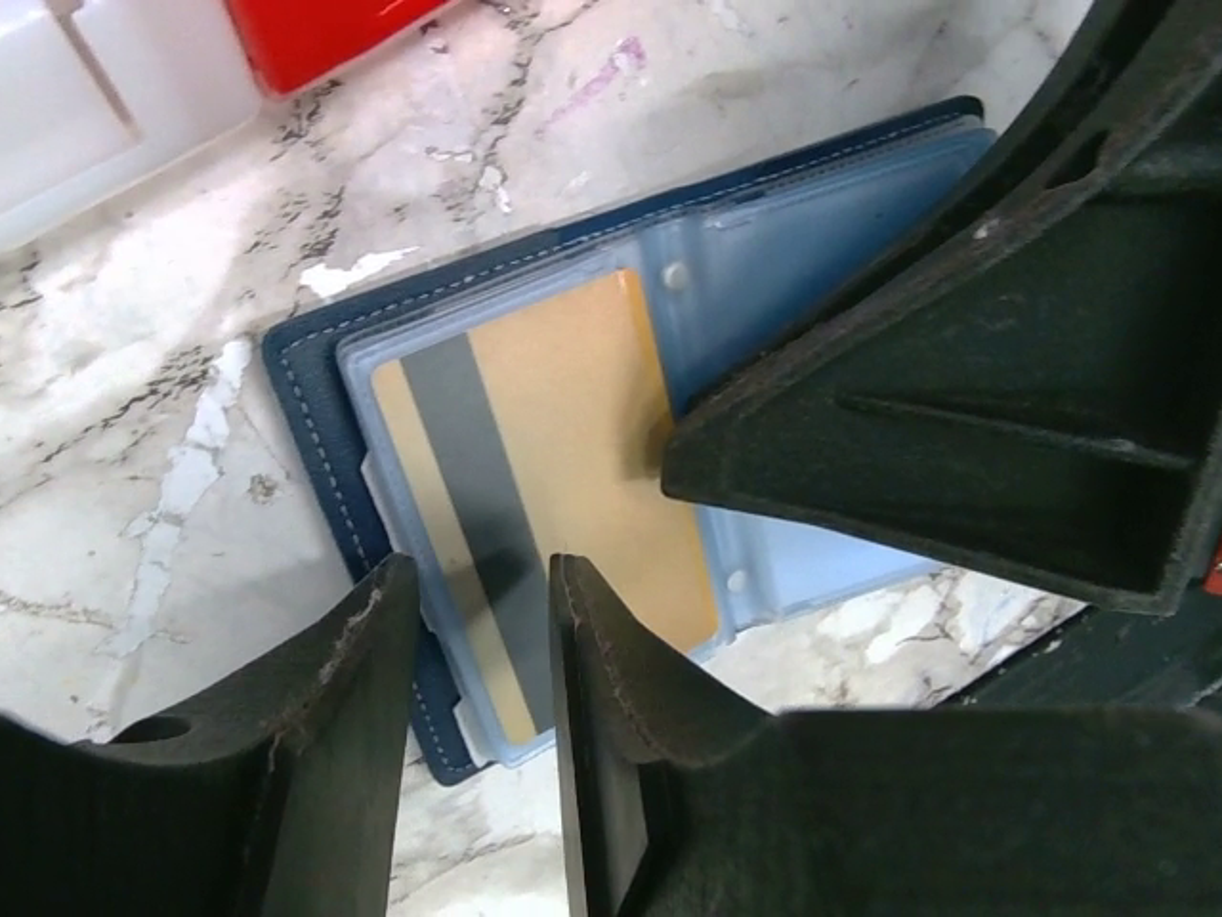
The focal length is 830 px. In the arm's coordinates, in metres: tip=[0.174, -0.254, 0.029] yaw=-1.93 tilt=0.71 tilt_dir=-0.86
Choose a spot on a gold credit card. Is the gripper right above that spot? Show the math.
Gold credit card: pixel (527, 405)
Where the gripper would land: (468, 553)
Error right in the image ≈ 0.011 m
Error up in the image ≈ 0.028 m
Image right, in the arm's axes = (cos(yaw), sin(yaw)) = (cos(-1.93), sin(-1.93)) = (-0.352, -0.936)
Image up, in the arm's axes = (-sin(yaw), cos(yaw)) = (0.936, -0.352)
Move = error right × image right + error up × image up = 0.011 × (-0.352, -0.936) + 0.028 × (0.936, -0.352) = (0.022, -0.020) m
Goal = tip + move = (0.174, -0.254) + (0.022, -0.020) = (0.196, -0.274) m
Length of the move = √(0.022² + (-0.020)²) = 0.030 m
Lined up (within 0.02 m)? 0.030 ≥ 0.02, so no
